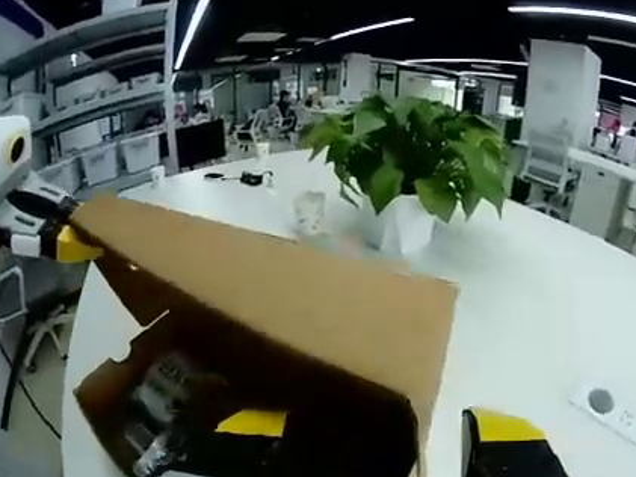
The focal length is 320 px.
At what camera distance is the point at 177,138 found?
91.32 inches

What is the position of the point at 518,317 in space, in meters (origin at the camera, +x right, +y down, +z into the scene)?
(0.299, 0.118, 0.401)

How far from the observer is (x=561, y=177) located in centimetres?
232.0

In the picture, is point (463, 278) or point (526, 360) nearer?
point (526, 360)

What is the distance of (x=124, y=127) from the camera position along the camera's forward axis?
4.211 m

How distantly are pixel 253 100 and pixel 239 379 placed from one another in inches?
259.30

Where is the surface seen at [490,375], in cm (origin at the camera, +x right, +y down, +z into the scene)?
(20.1, 16.4, 31.5)

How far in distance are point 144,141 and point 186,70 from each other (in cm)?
474.0

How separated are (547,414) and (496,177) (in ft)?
1.237

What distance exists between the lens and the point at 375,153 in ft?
1.683

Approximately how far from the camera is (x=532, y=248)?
597mm

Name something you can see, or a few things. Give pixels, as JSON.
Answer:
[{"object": "lid", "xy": [272, 296]}, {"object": "box", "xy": [91, 393]}]

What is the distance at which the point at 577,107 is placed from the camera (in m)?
3.521

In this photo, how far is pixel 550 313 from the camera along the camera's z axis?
1.306 ft

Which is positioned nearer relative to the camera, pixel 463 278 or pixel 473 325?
pixel 473 325

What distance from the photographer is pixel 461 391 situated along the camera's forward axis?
0.302m

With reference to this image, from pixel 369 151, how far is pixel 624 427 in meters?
0.556

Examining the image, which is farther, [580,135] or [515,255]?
[580,135]
